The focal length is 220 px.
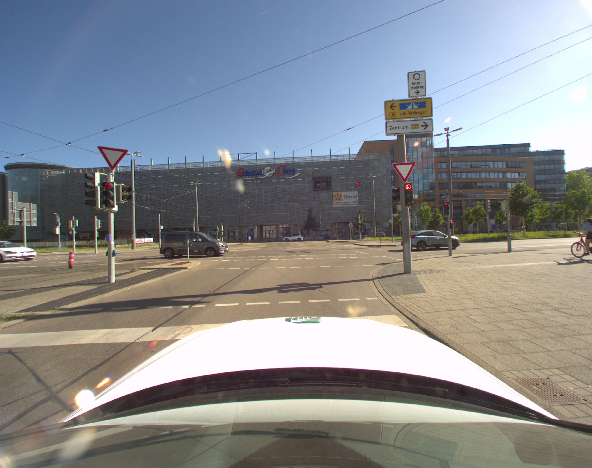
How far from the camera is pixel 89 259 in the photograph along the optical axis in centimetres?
1547

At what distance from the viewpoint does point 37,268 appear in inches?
456

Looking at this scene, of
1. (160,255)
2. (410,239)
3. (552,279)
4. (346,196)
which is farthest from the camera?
(346,196)

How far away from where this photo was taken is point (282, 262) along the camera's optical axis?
11674mm

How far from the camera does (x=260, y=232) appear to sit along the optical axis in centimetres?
6454

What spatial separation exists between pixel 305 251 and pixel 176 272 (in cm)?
1095

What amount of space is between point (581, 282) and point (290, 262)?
9624 mm

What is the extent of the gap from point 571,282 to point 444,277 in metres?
2.57

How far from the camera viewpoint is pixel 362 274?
27.0ft

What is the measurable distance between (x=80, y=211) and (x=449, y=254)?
91951 millimetres

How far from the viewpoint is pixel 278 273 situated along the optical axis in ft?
28.0

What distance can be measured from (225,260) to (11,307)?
8.40 m

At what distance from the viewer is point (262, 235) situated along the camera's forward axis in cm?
6613

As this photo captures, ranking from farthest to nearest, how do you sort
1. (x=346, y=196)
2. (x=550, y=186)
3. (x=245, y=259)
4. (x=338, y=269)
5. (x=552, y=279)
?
(x=550, y=186)
(x=346, y=196)
(x=245, y=259)
(x=338, y=269)
(x=552, y=279)

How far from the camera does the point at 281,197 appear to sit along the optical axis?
6328 cm

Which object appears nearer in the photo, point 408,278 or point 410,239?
point 408,278

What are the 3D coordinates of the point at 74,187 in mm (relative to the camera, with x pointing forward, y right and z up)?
(66426, -67668, 13431)

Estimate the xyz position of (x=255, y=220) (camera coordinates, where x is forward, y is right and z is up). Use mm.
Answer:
(63652, -12994, 3541)

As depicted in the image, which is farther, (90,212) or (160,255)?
(90,212)

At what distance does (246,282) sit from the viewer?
7019 mm

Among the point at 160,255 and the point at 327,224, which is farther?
the point at 327,224

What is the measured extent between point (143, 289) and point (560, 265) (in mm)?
13635

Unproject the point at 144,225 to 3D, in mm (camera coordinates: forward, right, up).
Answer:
(65502, -45927, 2030)
